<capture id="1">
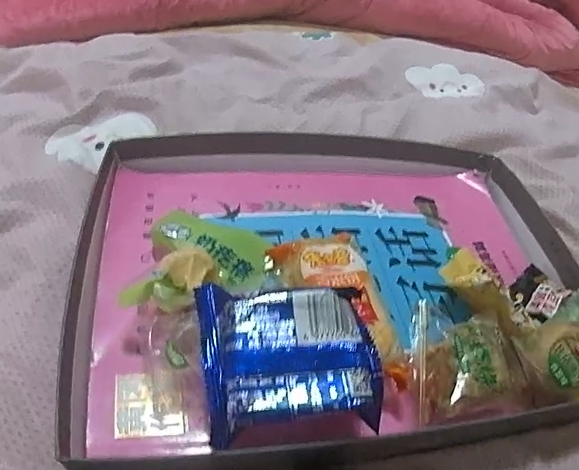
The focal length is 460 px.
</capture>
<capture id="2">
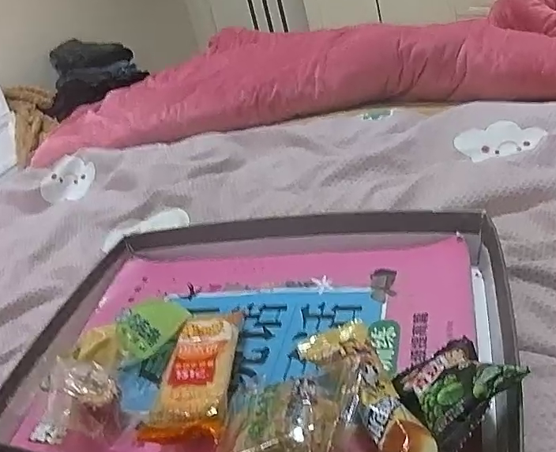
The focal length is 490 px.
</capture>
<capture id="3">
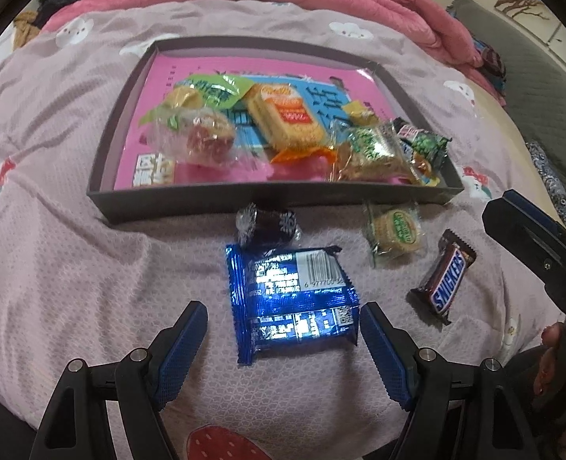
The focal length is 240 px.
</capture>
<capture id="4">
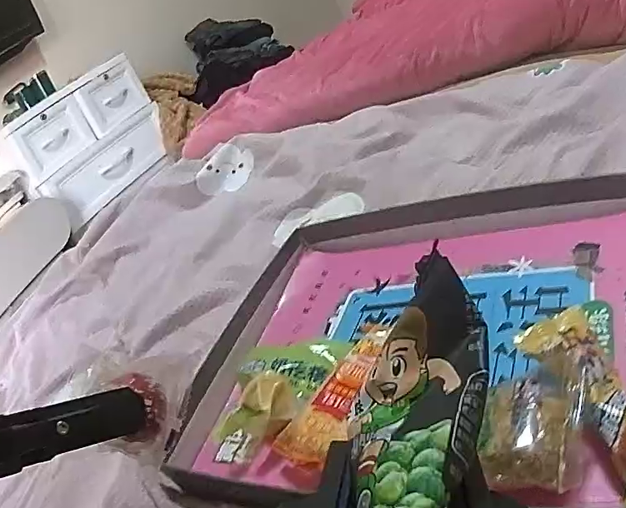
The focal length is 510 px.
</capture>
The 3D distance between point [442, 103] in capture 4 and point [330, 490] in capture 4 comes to 20.0 inches.
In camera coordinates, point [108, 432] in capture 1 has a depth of 7.1 inches.
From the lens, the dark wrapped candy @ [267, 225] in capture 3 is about 5.4 inches away.
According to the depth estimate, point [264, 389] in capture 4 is 10.7 inches from the camera.
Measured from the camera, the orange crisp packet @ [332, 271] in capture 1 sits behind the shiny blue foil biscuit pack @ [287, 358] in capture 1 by 2.8 inches.
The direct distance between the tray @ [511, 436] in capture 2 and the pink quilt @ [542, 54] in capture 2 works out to 26.5 inches.
